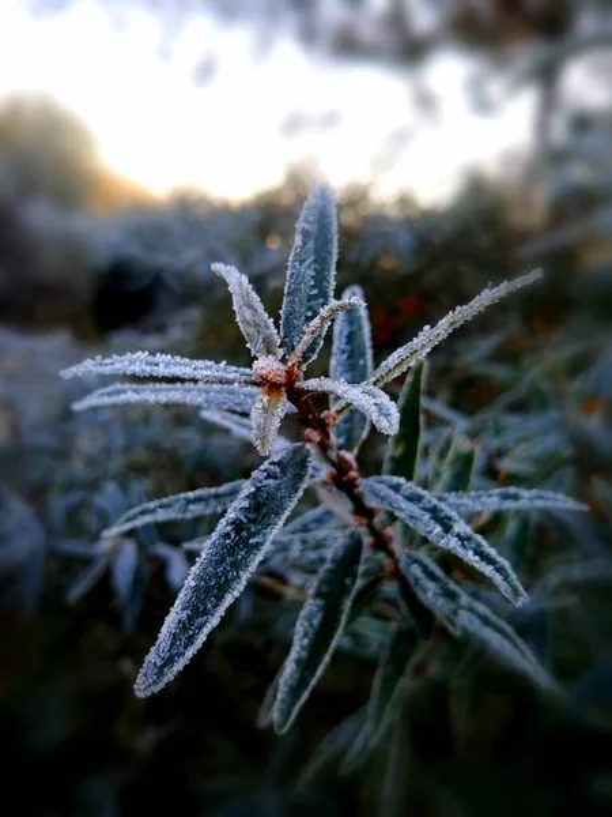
1. How wide does the hand have to open to take the plant stem? I need it in inches.
0.1 in
2. The frost-covered leaf near (225,565): how long? I need it in inches.
2.2 in
3. What's the depth of the frost-covered leaf near (225,565) in this frame? I need it in inches.
9.0 in
4. Could you tell me the width of the frost-covered leaf near (225,565)? I need it in inches.
0.4 in
5. How far away does the plant stem sit from the point where this was shot? I need it in inches.
10.6 in
